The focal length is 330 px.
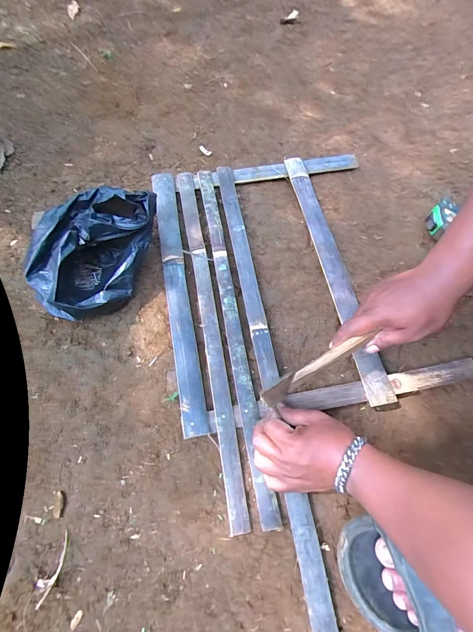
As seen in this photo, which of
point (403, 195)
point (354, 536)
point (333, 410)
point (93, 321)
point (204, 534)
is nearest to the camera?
point (354, 536)

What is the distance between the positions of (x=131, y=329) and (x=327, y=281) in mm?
325

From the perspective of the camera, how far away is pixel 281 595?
38.3 cm

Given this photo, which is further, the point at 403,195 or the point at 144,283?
the point at 403,195

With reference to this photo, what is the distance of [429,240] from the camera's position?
23.19 inches

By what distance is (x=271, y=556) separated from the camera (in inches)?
15.70

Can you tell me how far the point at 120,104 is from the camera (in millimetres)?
730

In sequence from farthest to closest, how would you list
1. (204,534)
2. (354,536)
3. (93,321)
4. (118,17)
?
1. (118,17)
2. (93,321)
3. (204,534)
4. (354,536)

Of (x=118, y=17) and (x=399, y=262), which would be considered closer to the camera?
(x=399, y=262)

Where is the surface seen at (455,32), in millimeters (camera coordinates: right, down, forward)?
(577, -748, 866)

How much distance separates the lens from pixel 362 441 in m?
0.38

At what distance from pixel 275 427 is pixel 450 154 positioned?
0.69 meters

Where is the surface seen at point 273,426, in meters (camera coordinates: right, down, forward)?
(0.045, 0.135, 0.400)

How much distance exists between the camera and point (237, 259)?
1.792 feet

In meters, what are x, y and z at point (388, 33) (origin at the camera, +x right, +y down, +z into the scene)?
(0.402, -0.745, 0.867)

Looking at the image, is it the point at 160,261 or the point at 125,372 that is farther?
the point at 160,261

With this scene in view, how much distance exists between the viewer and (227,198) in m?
0.60

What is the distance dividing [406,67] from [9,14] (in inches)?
41.09

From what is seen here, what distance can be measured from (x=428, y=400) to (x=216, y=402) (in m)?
0.30

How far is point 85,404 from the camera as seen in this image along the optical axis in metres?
0.47

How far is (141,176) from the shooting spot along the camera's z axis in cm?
63.6

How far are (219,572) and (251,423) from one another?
0.17 m

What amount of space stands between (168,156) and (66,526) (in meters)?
0.65
